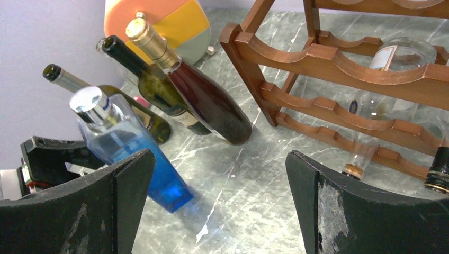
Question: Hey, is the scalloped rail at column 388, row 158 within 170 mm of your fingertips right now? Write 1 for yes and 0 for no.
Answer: 0

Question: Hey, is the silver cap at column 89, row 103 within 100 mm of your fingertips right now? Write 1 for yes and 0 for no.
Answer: 0

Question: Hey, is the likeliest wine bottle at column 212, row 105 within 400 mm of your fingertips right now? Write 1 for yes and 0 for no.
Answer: 1

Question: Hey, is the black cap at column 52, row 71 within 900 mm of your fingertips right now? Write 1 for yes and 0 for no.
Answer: 1

